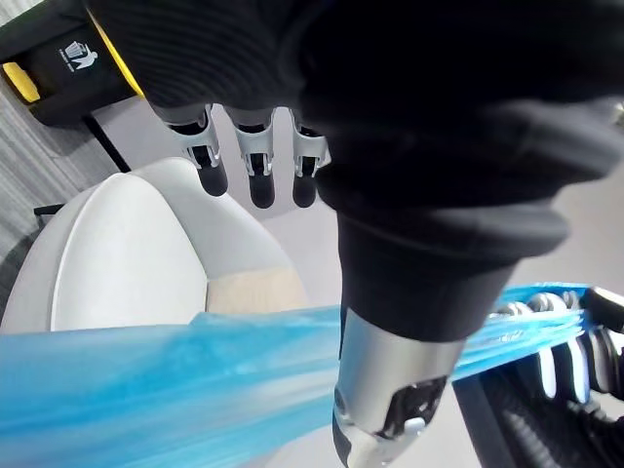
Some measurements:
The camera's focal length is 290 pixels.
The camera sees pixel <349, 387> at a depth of 9.1 cm.
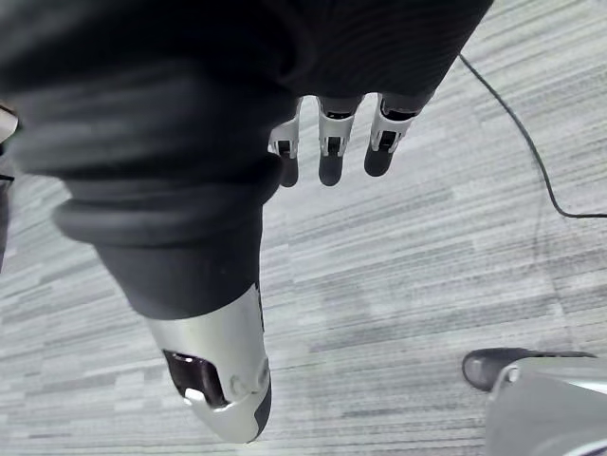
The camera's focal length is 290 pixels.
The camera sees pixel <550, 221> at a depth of 50.6 cm.
